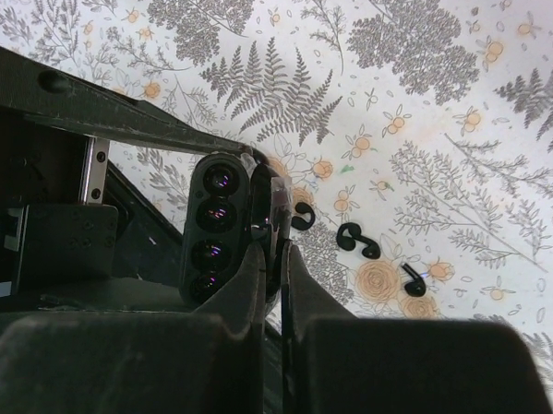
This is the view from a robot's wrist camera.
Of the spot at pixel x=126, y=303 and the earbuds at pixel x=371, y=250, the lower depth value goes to the spot at pixel x=126, y=303.
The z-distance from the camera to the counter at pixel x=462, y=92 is 308 mm.
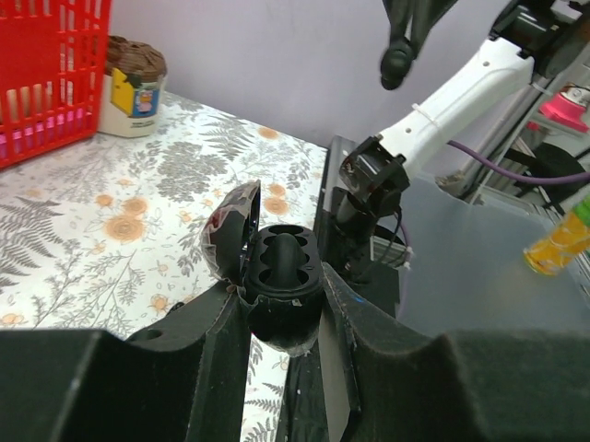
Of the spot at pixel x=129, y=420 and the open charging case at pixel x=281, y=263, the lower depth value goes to the spot at pixel x=129, y=420.
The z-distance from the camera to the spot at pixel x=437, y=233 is 649 mm.
